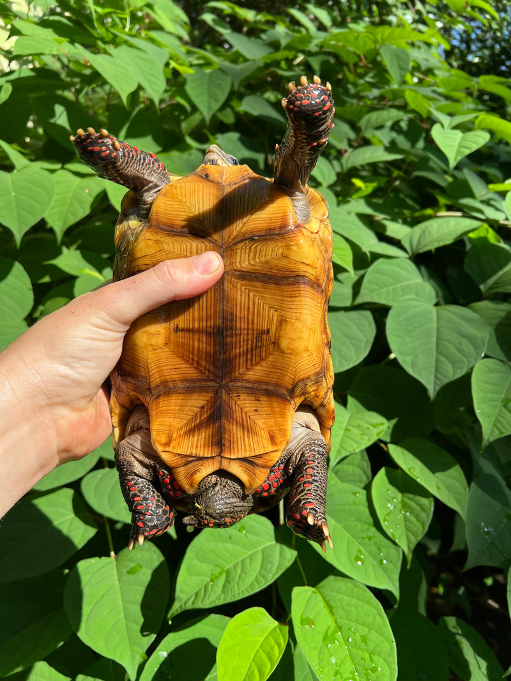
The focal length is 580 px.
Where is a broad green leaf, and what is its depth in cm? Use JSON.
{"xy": [230, 565], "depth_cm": 31.4}
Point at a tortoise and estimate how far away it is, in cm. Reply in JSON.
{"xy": [231, 338], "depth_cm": 29.1}
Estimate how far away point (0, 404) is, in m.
0.296
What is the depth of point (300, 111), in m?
0.277
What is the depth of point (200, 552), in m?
0.317
